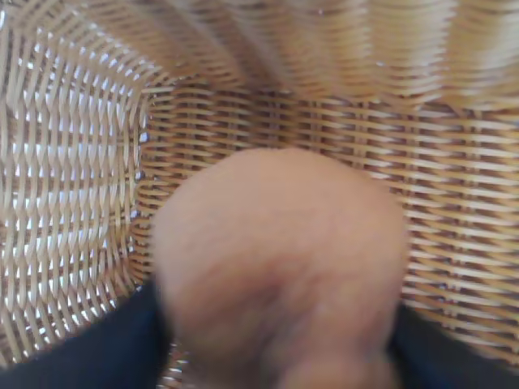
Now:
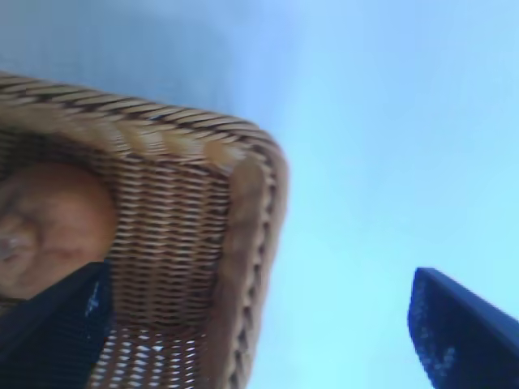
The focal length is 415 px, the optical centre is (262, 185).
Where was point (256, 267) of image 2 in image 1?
out of view
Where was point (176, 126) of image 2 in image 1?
out of view
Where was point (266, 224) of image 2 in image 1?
out of view
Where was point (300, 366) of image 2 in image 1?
out of view
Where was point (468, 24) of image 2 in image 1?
out of view
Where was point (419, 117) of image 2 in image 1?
out of view
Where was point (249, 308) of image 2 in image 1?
out of view
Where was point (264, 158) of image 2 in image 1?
out of view
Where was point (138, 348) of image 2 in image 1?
out of view
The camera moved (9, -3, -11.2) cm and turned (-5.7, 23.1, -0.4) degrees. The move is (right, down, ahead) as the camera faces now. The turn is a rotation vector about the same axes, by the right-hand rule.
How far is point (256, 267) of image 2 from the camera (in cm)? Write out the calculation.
Match in image 1: out of view, so can't triangulate
Depth by eye: about 21.9 cm
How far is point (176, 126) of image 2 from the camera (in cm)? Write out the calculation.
Match in image 1: out of view, so can't triangulate
Depth by eye: about 21.5 cm
